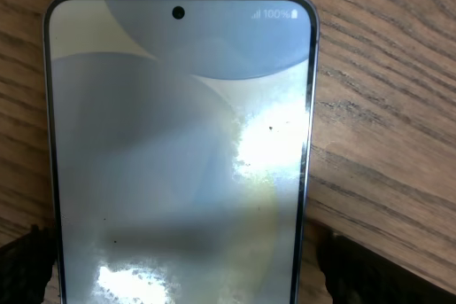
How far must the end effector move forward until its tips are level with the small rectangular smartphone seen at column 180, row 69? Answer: Roughly 0.9 cm.
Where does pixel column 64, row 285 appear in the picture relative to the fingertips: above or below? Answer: Below.
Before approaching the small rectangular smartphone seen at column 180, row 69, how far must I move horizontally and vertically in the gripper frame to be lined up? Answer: Left 0.2 cm and up 5.6 cm.
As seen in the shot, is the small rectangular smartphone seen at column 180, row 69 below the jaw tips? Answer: No.
